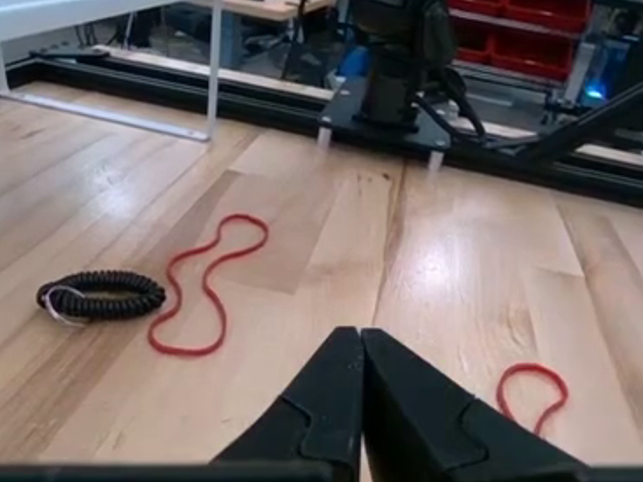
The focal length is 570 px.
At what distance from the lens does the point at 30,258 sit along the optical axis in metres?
0.32

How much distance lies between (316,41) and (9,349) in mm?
2346

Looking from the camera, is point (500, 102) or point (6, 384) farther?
point (500, 102)

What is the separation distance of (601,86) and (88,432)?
12.345ft

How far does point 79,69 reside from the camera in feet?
1.91

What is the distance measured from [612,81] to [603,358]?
11.671ft

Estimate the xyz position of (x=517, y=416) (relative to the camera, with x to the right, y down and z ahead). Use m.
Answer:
(0.092, 0.082, 0.265)

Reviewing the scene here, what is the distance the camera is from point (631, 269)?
0.42 m

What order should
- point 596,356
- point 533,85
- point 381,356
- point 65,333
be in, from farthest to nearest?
point 533,85
point 596,356
point 65,333
point 381,356

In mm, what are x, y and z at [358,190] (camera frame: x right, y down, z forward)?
(29, -41, 465)

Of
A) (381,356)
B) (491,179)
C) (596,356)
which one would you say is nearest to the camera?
(381,356)

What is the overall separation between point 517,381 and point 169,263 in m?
0.20

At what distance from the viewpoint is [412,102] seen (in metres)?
0.55

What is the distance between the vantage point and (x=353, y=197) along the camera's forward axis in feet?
1.49

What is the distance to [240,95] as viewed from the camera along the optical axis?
59.5cm

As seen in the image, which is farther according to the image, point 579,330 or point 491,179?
point 491,179

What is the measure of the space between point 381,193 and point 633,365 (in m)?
0.23

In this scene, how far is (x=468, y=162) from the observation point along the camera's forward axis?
543 millimetres

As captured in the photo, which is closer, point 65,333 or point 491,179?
point 65,333

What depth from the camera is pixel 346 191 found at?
1.501 feet

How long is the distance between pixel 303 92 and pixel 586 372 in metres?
0.44

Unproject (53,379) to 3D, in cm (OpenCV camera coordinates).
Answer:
(-11.6, 6.0, 24.0)

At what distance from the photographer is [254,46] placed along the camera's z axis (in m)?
2.62
